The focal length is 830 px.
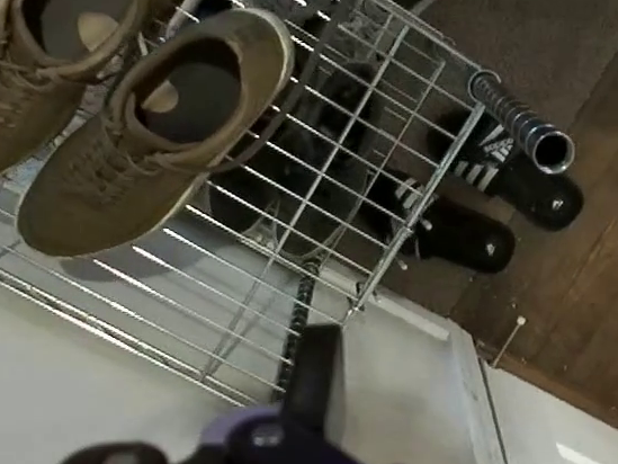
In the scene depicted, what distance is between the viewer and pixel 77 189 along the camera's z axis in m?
0.720

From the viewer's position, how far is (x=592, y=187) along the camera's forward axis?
4.453 ft

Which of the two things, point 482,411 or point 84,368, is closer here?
point 84,368

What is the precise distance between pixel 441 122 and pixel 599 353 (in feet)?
1.704

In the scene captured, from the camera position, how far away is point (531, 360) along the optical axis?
146.3cm

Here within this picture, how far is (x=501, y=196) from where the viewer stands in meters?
1.340

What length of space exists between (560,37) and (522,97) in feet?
0.353

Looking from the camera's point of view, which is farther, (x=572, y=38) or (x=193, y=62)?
(x=572, y=38)

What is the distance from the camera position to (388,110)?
52.34 inches

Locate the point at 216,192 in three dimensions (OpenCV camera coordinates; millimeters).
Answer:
(-123, -54, 1168)

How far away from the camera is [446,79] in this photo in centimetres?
131.4

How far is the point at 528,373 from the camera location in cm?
145.4

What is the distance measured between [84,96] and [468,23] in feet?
2.471

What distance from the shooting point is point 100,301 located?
94.0 centimetres

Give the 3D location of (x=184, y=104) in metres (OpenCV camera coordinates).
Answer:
(-0.101, -0.105, 0.713)

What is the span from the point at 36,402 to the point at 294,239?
55.6 centimetres

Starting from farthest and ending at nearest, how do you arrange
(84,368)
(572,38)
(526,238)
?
(526,238) → (572,38) → (84,368)

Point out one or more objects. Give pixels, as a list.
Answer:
- wire rack [524, 128]
